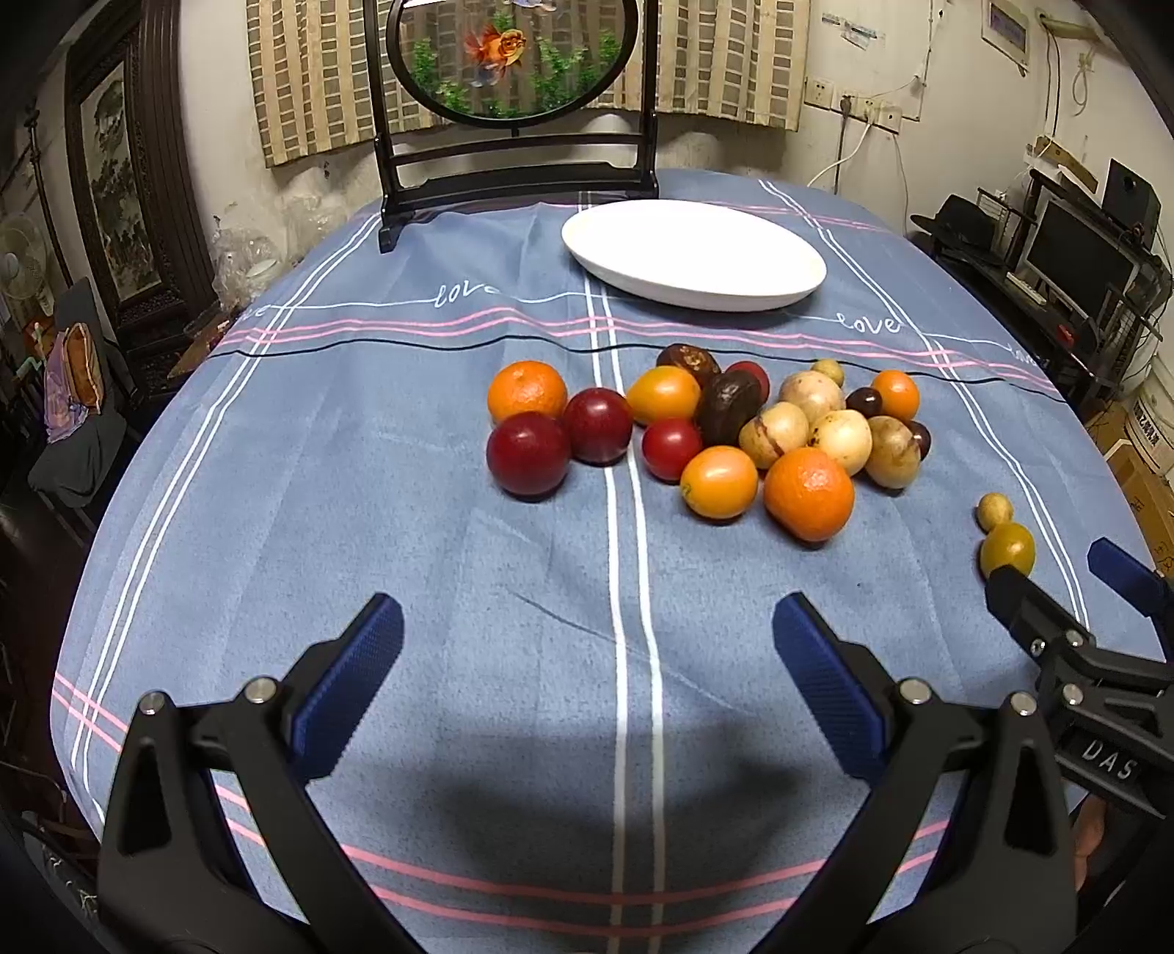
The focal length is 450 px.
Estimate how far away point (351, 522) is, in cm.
21.3
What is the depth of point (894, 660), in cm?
15.5
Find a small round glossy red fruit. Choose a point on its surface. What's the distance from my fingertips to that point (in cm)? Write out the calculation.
Where the fingertips would meet: at (584, 582), depth ~ 13.1 cm
Small round glossy red fruit: at (527, 452), depth ~ 20.7 cm
Forward = object depth - fingertip depth = 20.7 - 13.1 = 7.6 cm
Right of the fingertips ~ -2.6 cm
Down from the fingertips ~ -4.1 cm
Total distance = sqrt(forward**2 + right**2 + down**2) = sqrt(7.6**2 + (-2.6)**2 + (-4.1)**2) = 9.0 cm
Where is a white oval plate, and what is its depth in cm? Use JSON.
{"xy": [703, 256], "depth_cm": 41.4}
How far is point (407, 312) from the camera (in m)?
0.350
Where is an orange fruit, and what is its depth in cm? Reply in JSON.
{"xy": [808, 492], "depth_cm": 18.3}
